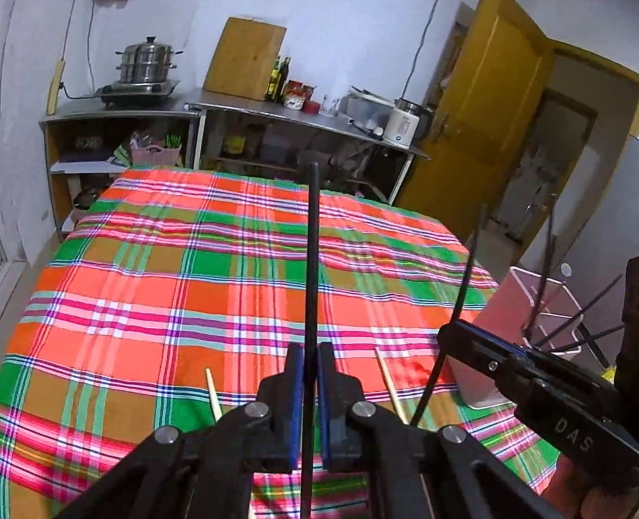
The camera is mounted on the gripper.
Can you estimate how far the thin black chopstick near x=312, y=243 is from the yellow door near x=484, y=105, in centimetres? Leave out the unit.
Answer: 180.2
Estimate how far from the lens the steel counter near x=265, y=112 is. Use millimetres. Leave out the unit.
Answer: 1100
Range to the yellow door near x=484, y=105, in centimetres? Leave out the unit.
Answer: 134.7
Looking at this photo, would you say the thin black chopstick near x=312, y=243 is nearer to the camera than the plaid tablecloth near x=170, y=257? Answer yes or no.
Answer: yes
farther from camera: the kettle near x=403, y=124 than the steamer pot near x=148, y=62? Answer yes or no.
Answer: yes
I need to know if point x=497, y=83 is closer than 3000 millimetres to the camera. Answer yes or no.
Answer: yes
